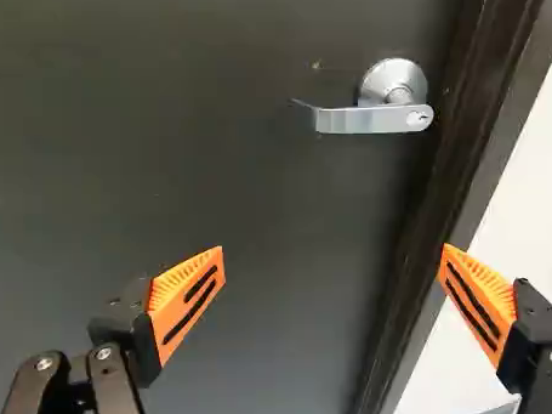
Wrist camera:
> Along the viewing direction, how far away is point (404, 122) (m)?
0.266
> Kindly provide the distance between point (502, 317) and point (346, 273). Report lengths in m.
0.388
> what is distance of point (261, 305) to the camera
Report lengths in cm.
51.2
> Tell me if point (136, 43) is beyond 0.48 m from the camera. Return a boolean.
false
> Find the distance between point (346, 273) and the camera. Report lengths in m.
0.489
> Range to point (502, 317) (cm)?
10.8
